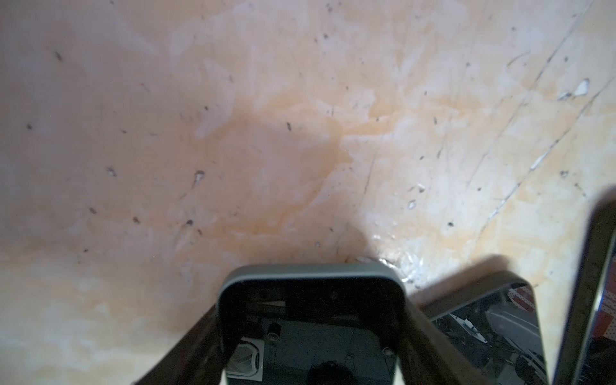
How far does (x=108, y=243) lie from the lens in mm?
86

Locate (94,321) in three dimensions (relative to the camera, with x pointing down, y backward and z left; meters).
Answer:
(0.052, -0.092, 0.092)

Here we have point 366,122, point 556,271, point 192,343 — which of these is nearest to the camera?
point 192,343

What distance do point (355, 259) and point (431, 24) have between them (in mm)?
95

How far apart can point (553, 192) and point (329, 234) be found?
4.39 inches

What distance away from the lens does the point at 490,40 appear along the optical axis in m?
0.09

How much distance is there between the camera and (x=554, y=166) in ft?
0.34

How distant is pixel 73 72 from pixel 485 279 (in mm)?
185

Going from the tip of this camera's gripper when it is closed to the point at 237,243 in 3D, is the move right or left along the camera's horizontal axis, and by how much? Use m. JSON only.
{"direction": "left", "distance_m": 0.031}

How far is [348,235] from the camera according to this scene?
0.10 m

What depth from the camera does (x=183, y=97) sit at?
3.12 inches

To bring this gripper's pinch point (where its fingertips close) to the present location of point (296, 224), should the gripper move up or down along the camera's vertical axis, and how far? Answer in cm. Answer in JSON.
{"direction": "up", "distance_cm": 3.7}

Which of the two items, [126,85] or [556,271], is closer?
[126,85]

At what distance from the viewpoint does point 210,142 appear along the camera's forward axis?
0.08m

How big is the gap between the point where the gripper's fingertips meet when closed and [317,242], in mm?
30

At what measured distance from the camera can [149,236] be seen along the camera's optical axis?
0.287 ft

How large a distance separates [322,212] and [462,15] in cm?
9.1

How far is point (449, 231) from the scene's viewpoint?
0.10 meters

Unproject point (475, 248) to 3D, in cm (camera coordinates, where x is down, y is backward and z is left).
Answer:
(2.7, -10.7, -8.0)

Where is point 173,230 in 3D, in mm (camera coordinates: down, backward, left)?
(15, -88, 56)

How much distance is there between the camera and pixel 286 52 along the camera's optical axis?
0.08 metres

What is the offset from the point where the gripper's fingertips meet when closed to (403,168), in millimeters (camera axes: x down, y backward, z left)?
(-60, 0, -40)

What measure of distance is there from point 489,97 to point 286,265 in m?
0.11

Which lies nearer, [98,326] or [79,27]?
[79,27]

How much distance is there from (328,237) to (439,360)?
0.05 m

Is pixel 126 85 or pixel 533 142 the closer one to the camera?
pixel 126 85

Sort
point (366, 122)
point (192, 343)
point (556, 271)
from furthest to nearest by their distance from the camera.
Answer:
point (556, 271) > point (366, 122) > point (192, 343)
